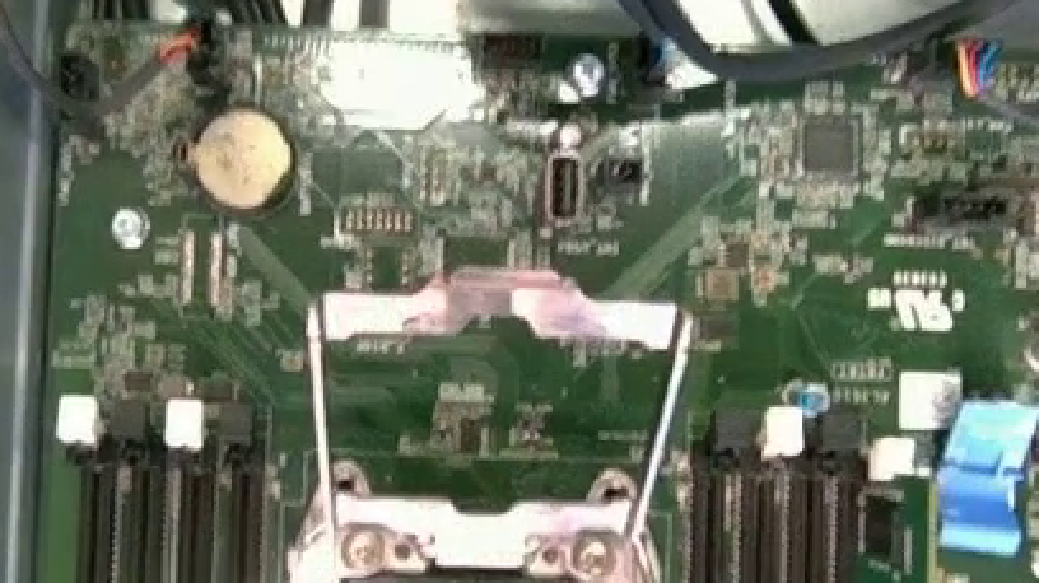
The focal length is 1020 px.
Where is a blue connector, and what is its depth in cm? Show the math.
Location: (986, 451)
Edge pixels: (973, 550), (997, 400)
Size in pixels = √((997 − 973)² + (550 − 400)²) = 152 px
Real size ≈ 3.1 cm
Depth = focal length × real size / size in pixels = 1020 × 3.1 / 152 = 20.8 cm
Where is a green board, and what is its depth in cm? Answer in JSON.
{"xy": [856, 232], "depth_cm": 21.2}
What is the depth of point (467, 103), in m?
0.213
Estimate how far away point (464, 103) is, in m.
0.213
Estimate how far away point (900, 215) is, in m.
0.213
